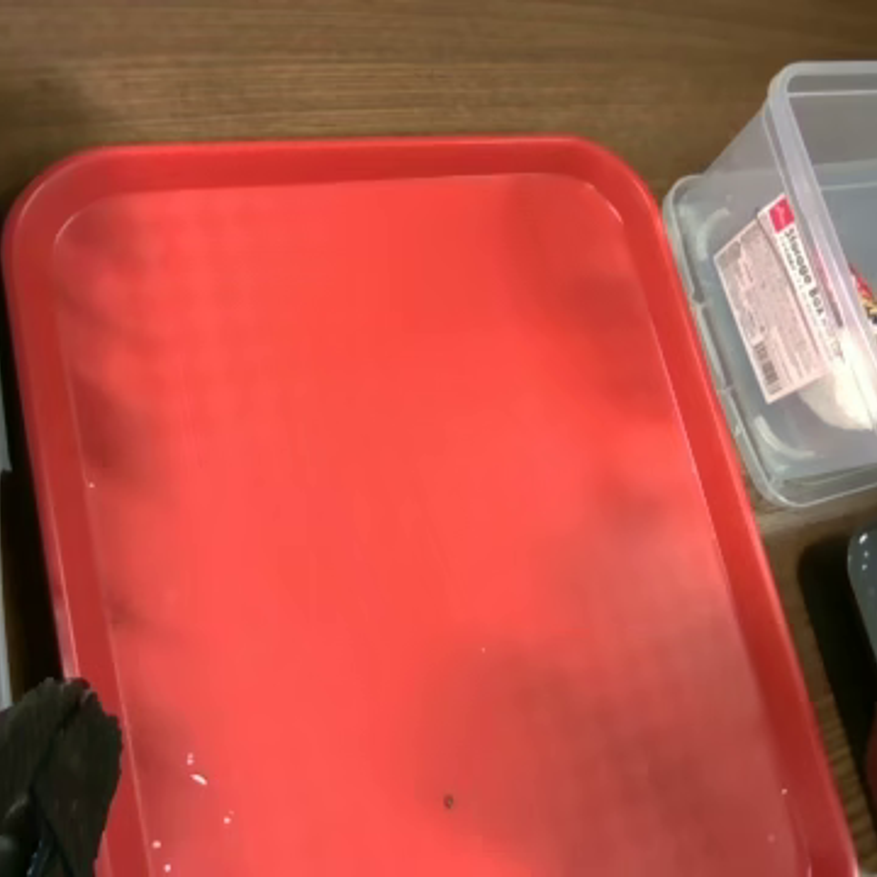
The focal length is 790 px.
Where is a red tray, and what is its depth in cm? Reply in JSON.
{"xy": [425, 634], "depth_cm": 32.9}
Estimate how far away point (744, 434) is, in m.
0.398
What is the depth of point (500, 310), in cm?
38.1
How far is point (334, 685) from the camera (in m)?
0.311
